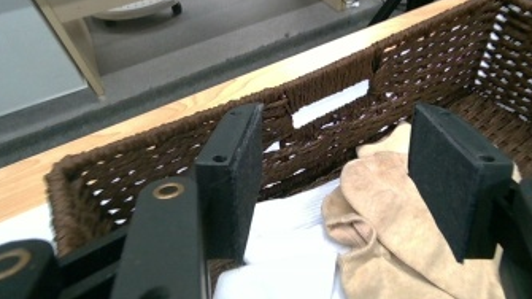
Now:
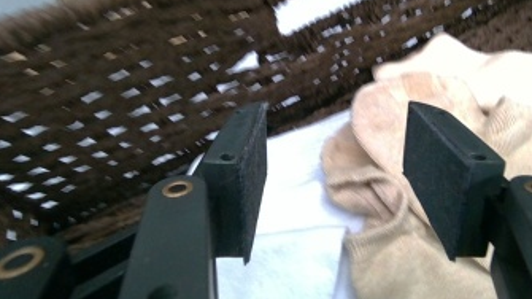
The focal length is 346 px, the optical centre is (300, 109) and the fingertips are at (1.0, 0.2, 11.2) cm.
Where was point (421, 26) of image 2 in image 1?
[388, 118]
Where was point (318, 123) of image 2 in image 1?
[318, 187]
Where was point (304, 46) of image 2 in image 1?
[309, 136]
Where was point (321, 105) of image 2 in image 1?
[321, 175]
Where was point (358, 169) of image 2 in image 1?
[345, 215]
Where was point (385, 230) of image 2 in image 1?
[362, 252]
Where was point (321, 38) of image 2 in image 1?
[320, 130]
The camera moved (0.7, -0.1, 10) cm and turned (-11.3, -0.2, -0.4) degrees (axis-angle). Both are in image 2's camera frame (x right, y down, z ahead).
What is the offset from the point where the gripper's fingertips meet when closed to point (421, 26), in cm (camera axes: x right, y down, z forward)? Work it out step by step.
Match in image 1: (388, 118)
Lens distortion: small
Corrected for the turn = (388, 118) rotated by (11.3, 0.2, 0.4) degrees = (391, 50)
Parallax in x = 391 - 421 = -30 px
Pixels from centre = 391 - 300 = 91 px
Depth = (focal length · move right - pixels from centre · move ahead) / parallax = (346 · 0.7 - 91 · 10) / (-30) = (242.2 - 910) / (-30) = -667.8 / (-30) = 22.3 cm
Right of the camera = (x - centre x) · depth / focal length = (421 - 300) · 22.3 / 346 = 7.8 cm
Down from the camera = (y - centre y) · depth / focal length = (26 - 109) · 22.3 / 346 = -5.3 cm
From the fingertips = (right, down, depth) - fingertips = (7.8, -5.3, 22.3) - (1.0, 0.2, 11.2) = (6.8, -5.5, 11.1) cm
Is that point where the fingertips would close? no
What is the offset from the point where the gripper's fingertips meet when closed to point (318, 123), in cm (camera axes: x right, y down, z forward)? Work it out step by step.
Match in image 1: (318, 187)
Lens distortion: small
Corrected for the turn = (318, 187) rotated by (11.3, 0.2, 0.4) degrees = (318, 118)
Parallax in y = 118 - 123 = -5 px, too small to triangulate
Estimated depth ≈ 20.9 cm
Right of the camera = (x - centre x) · depth / focal length = (318 - 300) · 20.9 / 346 = 1.1 cm
Down from the camera = (y - centre y) · depth / focal length = (123 - 109) · 20.9 / 346 = 0.8 cm
From the fingertips = (right, down, depth) - fingertips = (1.1, 0.8, 20.9) - (1.0, 0.2, 11.2) = (0.1, 0.6, 9.7) cm
Is that point where the fingertips would close? no
